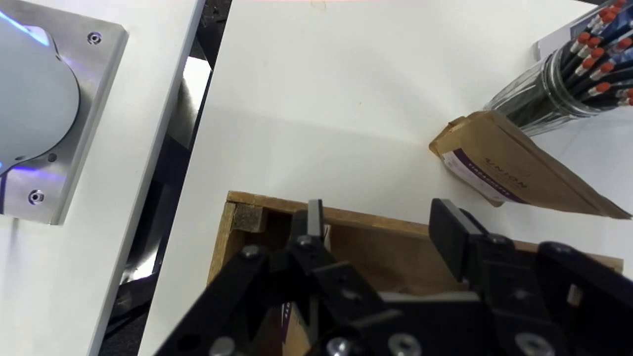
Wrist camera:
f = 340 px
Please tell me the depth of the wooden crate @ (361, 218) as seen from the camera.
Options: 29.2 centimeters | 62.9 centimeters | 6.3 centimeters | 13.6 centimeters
29.2 centimeters

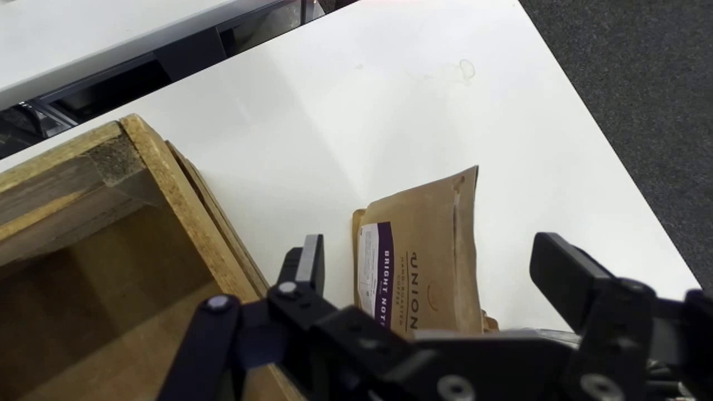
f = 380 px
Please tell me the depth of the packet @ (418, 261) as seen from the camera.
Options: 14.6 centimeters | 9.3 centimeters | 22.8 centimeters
22.8 centimeters

